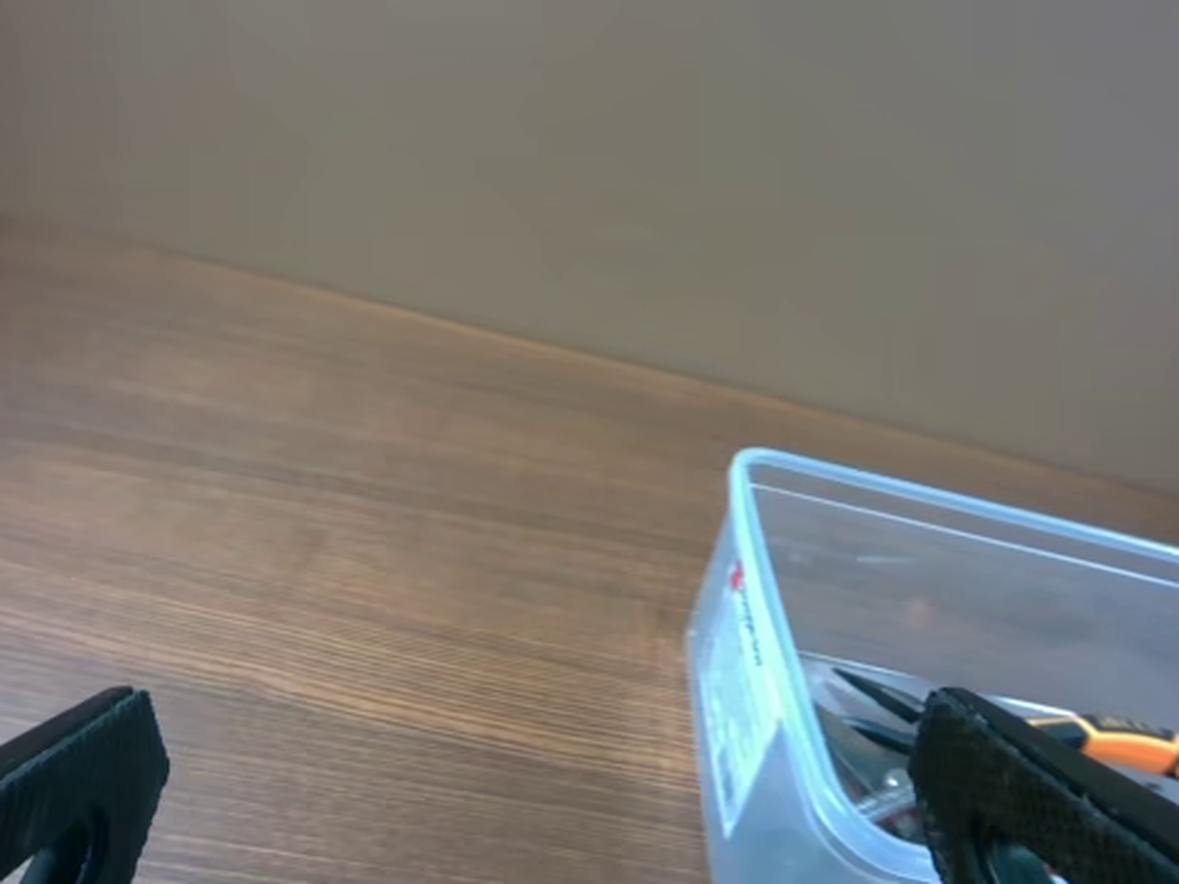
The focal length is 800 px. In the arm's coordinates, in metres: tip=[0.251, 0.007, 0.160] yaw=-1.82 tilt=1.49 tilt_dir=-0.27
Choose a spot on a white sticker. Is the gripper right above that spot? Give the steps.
White sticker: at (743, 708)
Going straight down, the gripper lands: below the image
Offset right in the image ≈ 0.091 m
Offset up in the image ≈ 0.112 m
Image right, in the arm's axes = (cos(yaw), sin(yaw)) = (cos(-1.82), sin(-1.82)) = (-0.247, -0.969)
Image up, in the arm's axes = (-sin(yaw), cos(yaw)) = (0.969, -0.247)
Move = offset right × image right + offset up × image up = 0.091 × (-0.247, -0.969) + 0.112 × (0.969, -0.247) = (0.086, -0.116) m
New position = tip + move = (0.251, 0.007) + (0.086, -0.116) = (0.337, -0.109) m
Distance to move = √(0.086² + (-0.116)²) = 0.144 m
Lined up (within 0.02 m)? 0.144 ≥ 0.02, so no
